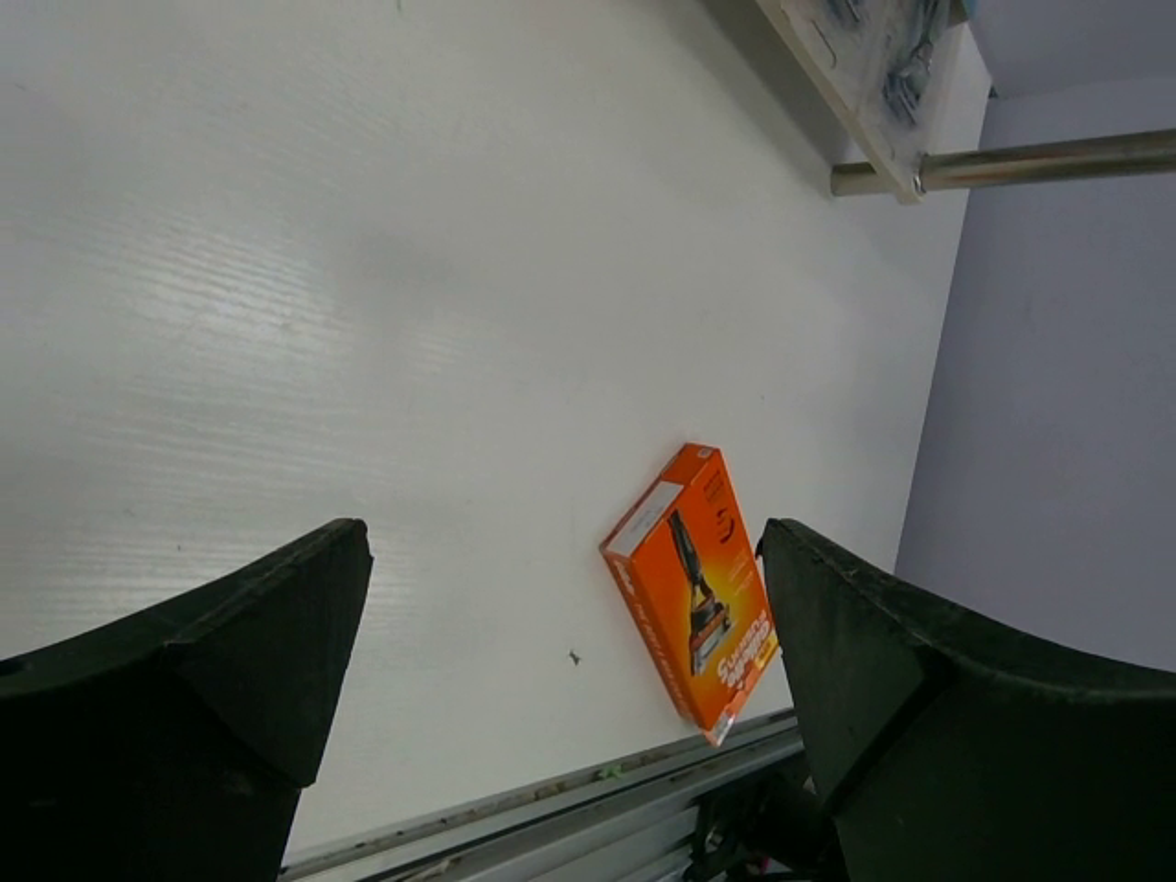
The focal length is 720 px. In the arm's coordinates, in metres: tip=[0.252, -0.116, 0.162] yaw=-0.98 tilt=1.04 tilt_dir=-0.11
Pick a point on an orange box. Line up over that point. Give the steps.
Orange box: at (680, 559)
Spot straight below the gripper: (250, 450)
Offset right in the image ≈ 0.236 m
Offset up in the image ≈ -0.096 m
Image right, in the arm's axes = (cos(yaw), sin(yaw)) = (cos(-0.98), sin(-0.98)) = (0.557, -0.830)
Image up, in the arm's axes = (-sin(yaw), cos(yaw)) = (0.830, 0.557)
Move = offset right * image right + offset up * image up = 0.236 * (0.557, -0.830) + (-0.096) * (0.830, 0.557) = (0.052, -0.249) m
Target = tip + move = (0.252, -0.116) + (0.052, -0.249) = (0.304, -0.365) m
Length of the move = sqrt(0.052^2 + (-0.249)^2) = 0.254 m
Lined up before the move (within 0.02 m)? 0.254 >= 0.02, so no
